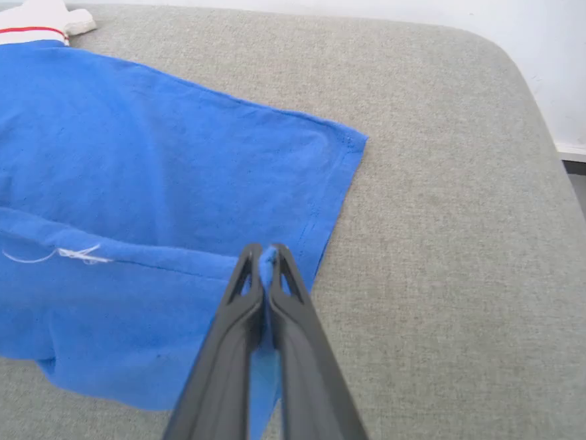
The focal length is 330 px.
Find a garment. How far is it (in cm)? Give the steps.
Pixel: (66, 183)
Edge pixels: (6, 356), (121, 60)
Apparent span = sqrt((121 - 6)^2 + (356 - 60)^2) = 318 px
Actual span: about 24.3 cm
Distance from the camera = focal length * actual span / apparent span = 330 * 24.3 / 318 = 25.2 cm
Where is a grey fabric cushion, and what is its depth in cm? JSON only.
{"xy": [464, 304], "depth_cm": 21.1}
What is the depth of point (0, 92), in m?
0.271
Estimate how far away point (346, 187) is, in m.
0.242
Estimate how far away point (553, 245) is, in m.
0.237
